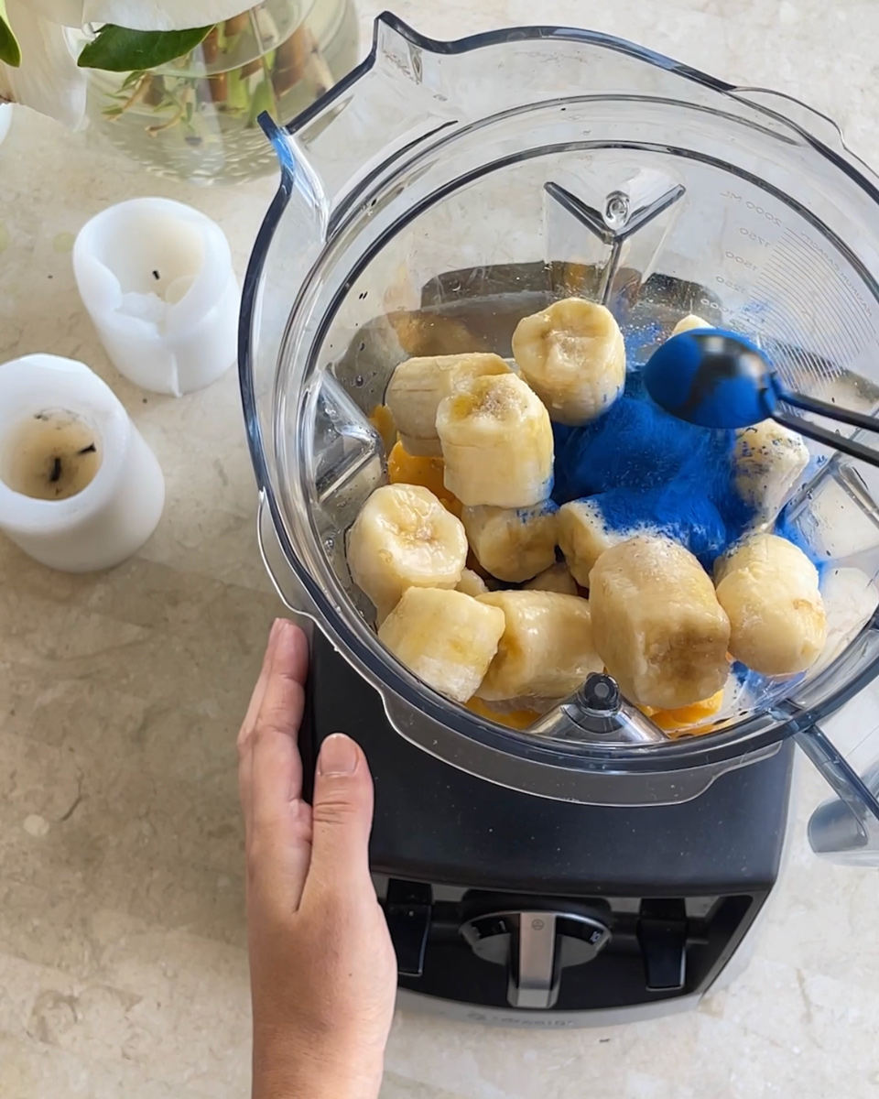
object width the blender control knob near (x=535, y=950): 5.5 centimeters
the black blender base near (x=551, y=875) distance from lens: 60.3 centimeters
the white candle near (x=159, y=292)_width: 7.3 centimeters
